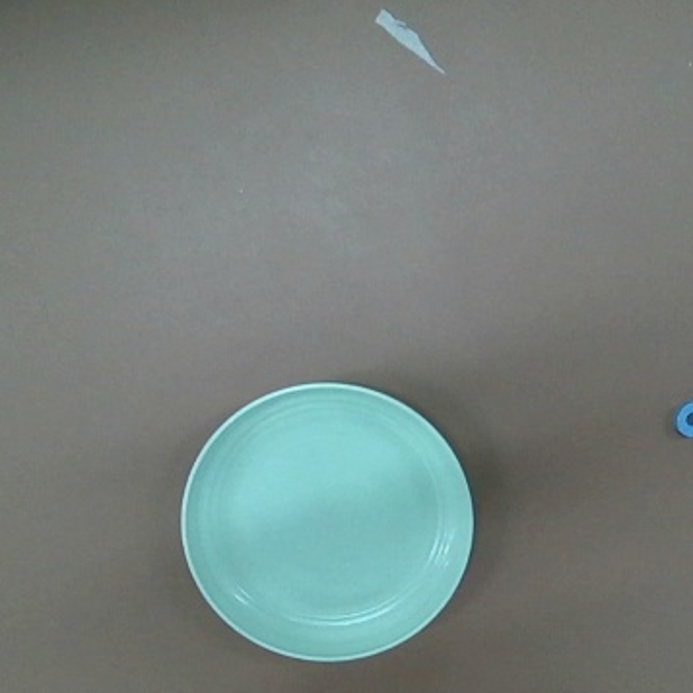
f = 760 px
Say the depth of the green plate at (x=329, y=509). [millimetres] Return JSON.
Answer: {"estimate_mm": 531}
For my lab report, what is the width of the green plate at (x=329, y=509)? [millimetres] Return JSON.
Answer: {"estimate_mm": 198}
